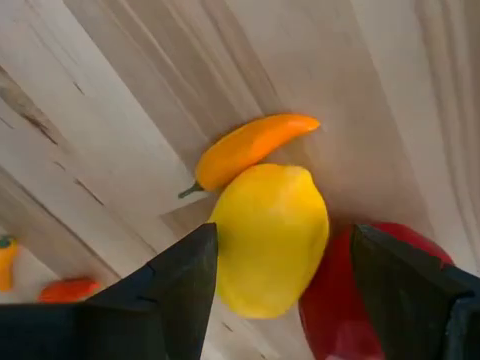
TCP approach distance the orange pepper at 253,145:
2.6cm.
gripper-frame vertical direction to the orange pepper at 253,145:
Up.
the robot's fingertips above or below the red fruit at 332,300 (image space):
Above.
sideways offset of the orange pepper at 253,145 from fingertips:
Left by 1.3cm.
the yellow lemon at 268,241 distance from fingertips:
0.8cm.
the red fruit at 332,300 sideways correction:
Right by 1.6cm.
